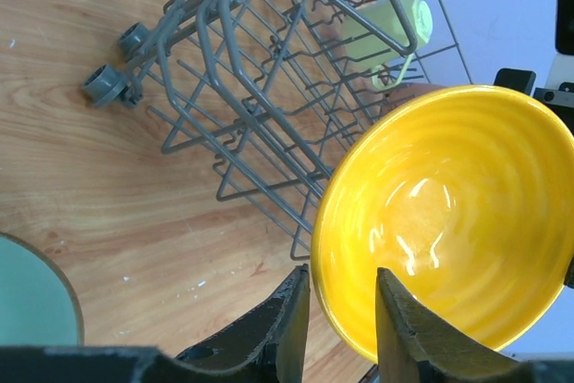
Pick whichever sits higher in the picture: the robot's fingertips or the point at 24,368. In the picture, the robot's fingertips appear higher than the point at 24,368.
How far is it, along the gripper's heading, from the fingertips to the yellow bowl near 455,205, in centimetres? 4.9 cm in the pointing direction.
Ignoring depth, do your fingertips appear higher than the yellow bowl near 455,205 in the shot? No.
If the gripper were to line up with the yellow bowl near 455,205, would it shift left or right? For the yellow bowl near 455,205, it's right.
